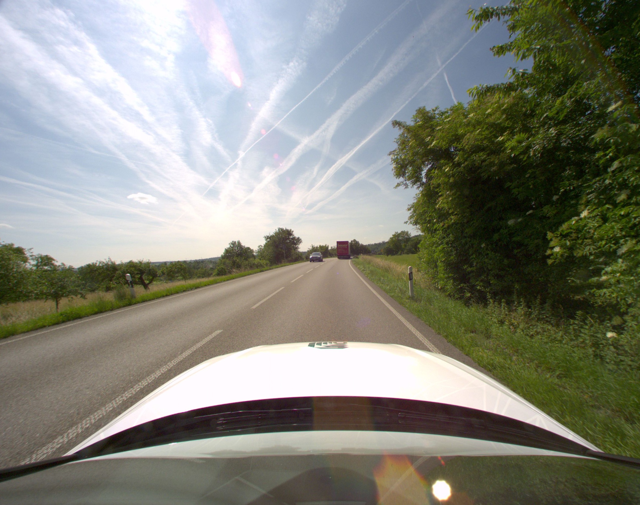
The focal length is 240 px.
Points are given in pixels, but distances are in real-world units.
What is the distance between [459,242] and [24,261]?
27211 mm

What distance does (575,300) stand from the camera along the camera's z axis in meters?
5.76

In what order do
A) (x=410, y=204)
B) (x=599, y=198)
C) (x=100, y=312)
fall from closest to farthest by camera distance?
(x=599, y=198), (x=100, y=312), (x=410, y=204)

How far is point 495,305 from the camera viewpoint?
6265mm

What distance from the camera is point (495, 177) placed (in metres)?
6.49

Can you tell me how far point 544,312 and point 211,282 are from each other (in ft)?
43.8

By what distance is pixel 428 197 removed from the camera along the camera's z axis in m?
8.63

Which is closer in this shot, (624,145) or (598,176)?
(624,145)

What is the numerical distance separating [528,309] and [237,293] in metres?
8.98

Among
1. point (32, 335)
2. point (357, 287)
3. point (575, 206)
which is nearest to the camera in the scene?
point (575, 206)

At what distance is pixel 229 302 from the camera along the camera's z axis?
753cm

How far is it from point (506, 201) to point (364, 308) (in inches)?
176

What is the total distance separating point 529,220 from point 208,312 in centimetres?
811

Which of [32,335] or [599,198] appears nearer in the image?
[599,198]

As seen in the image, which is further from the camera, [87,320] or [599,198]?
[87,320]

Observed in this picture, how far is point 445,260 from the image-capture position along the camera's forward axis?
793 cm

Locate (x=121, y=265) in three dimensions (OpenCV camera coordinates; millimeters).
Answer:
(-20351, 1389, 24061)

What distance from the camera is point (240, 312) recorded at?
6.22m

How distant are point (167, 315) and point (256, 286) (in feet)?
16.2

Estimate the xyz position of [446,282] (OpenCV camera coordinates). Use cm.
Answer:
(404, 104, 794)

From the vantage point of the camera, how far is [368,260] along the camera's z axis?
33.9 meters

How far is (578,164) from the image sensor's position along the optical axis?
4367mm

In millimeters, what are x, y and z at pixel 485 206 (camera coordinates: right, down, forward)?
(4053, -1099, 6018)
